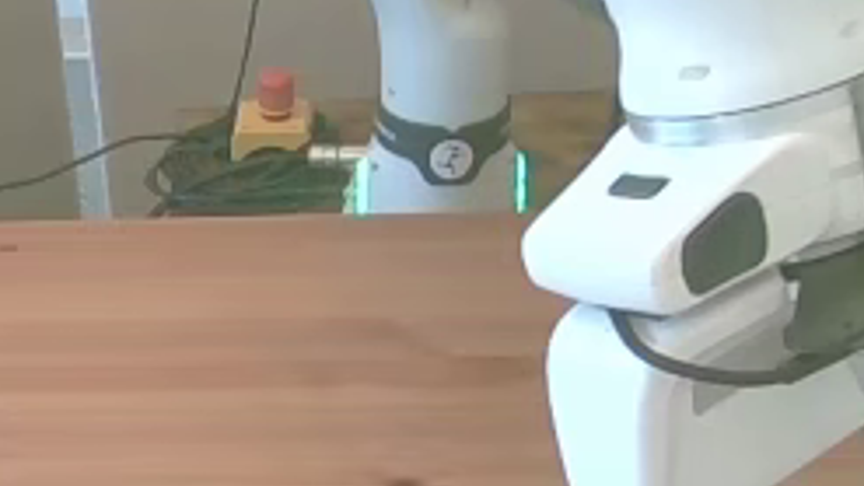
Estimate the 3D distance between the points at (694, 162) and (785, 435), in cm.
9.8
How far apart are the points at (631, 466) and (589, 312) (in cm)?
4.9
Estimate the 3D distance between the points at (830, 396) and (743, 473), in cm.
4.2
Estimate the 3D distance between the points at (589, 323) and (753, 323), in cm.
5.6
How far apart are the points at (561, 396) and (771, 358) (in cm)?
6.8
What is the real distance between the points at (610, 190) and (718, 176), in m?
0.036
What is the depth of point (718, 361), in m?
0.431
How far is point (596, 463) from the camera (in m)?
0.431
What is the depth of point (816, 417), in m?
0.450
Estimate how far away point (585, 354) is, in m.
0.423
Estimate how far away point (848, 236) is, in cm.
42.6
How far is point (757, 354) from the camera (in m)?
0.436
